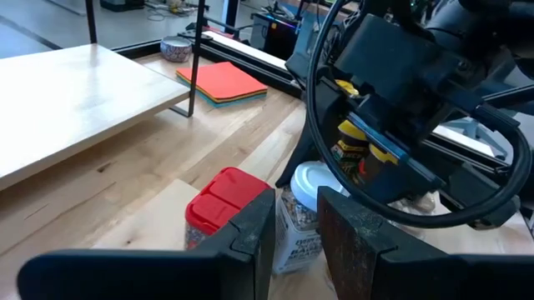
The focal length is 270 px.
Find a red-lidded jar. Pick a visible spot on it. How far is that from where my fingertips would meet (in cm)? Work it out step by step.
Where the fingertips would meet: at (294, 199), depth: about 11.0 cm
Red-lidded jar: at (234, 187), depth: about 21.3 cm
Forward = object depth - fingertip depth = 21.3 - 11.0 = 10.3 cm
Right of the fingertips: about -3.7 cm
Down from the fingertips: about 0.9 cm
Total distance = sqrt(forward^2 + right^2 + down^2) = sqrt(10.3^2 + (-3.7)^2 + 0.9^2) = 11.0 cm
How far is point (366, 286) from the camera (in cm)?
6.3
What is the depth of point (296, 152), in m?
0.219
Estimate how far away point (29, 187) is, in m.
0.257
